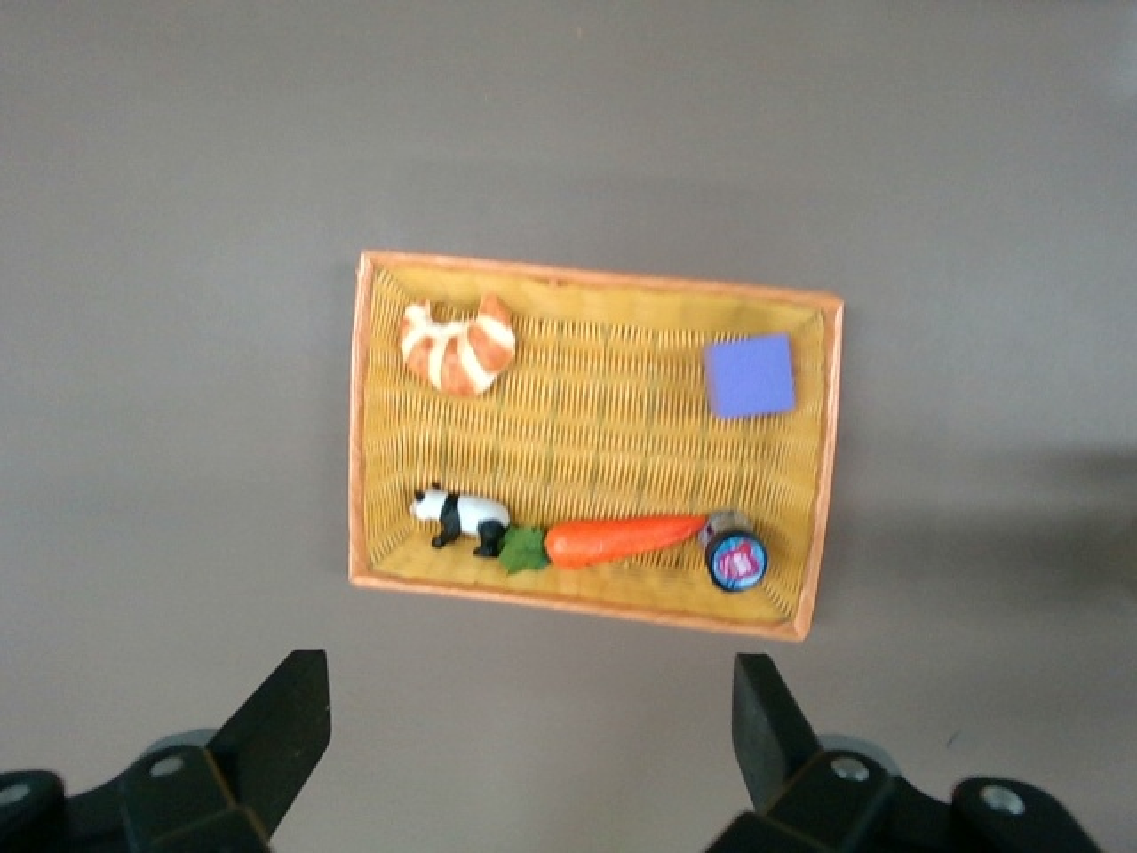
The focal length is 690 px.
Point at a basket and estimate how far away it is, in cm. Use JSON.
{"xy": [597, 427], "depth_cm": 62.2}
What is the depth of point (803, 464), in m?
0.569
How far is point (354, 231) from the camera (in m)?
0.623
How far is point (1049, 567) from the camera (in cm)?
60.9
